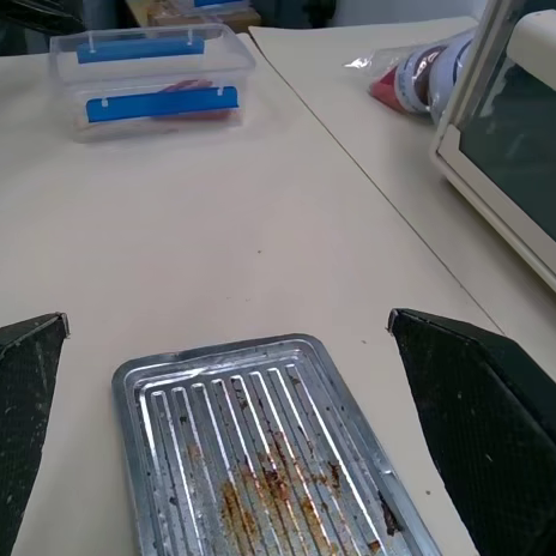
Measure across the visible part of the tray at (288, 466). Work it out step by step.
True size ≈ 13.6 cm
Endpoints: (133, 493), (383, 451)
Size in the image = √((383 − 133)² + (493 − 451)²) = 254 px
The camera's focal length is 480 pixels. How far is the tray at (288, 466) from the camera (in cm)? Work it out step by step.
Depth = focal length × true size / size in the image = 480 × 13.6 / 254 = 25.7 cm
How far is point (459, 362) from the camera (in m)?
0.08
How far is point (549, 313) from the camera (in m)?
0.35
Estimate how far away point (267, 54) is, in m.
0.66
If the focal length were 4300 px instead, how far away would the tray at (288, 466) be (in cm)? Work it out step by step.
Depth = focal length × true size / size in the image = 4300 × 13.6 / 254 = 230.2 cm
